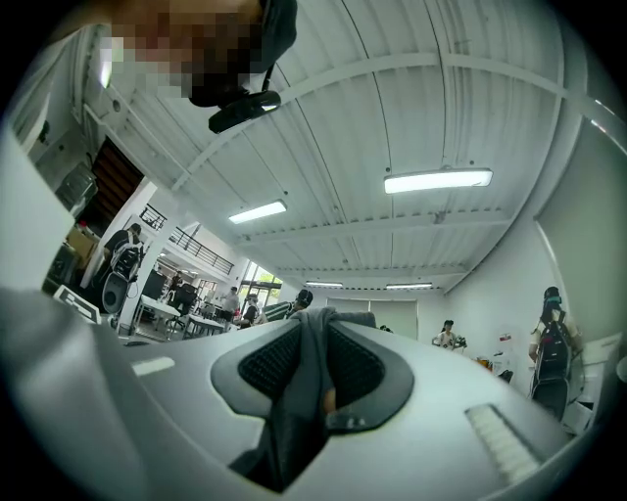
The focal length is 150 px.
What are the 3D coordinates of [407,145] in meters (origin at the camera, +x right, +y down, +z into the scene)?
(0.894, -1.016, 1.157)

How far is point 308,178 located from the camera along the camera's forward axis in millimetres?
1760

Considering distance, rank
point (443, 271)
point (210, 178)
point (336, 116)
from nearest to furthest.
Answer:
1. point (336, 116)
2. point (210, 178)
3. point (443, 271)

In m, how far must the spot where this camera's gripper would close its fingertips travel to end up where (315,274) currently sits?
4.234

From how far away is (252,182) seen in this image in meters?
1.934

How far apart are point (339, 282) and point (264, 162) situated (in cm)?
356.5

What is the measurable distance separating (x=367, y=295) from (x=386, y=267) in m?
1.551

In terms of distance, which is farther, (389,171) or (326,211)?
(326,211)

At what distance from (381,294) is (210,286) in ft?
19.713

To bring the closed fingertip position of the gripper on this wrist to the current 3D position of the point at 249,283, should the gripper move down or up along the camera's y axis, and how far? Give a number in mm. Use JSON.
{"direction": "down", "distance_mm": 1189}

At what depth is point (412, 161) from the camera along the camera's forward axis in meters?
1.285

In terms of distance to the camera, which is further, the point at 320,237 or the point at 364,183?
the point at 320,237

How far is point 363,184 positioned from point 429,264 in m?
2.680

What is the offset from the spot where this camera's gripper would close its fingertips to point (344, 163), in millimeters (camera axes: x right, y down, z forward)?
(315, -990, 1402)

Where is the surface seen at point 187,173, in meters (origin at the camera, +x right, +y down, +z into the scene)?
(-1.900, -1.092, 1.631)

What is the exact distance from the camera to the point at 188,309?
2683mm

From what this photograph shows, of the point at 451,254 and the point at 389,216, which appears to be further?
the point at 451,254

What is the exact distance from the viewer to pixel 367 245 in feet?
9.097

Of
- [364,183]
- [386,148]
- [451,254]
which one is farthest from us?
[451,254]

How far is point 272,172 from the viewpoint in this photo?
1751 mm

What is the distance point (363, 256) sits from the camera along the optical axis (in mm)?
3195

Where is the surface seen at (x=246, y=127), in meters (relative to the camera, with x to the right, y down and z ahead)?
(-0.762, -1.305, 1.255)

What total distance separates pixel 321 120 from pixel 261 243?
252.7 centimetres

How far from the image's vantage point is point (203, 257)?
447.5 centimetres

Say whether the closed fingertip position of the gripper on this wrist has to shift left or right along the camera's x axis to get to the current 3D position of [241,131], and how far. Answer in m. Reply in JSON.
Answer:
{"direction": "left", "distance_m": 0.832}

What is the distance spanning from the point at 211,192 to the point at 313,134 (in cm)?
205.4

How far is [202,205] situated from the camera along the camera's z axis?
257.6cm
